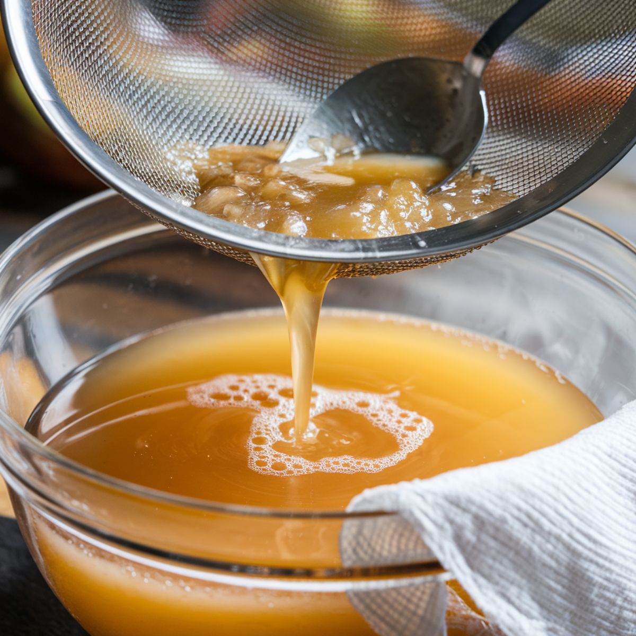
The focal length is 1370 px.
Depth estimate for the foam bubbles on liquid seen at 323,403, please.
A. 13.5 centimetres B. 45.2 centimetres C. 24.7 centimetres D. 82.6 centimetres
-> B. 45.2 centimetres
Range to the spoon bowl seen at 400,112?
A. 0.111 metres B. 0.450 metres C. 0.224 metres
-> B. 0.450 metres
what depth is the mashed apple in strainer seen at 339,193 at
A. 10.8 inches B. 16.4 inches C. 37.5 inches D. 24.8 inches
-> B. 16.4 inches
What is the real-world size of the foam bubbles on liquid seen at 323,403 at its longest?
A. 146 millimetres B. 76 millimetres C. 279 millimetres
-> B. 76 millimetres
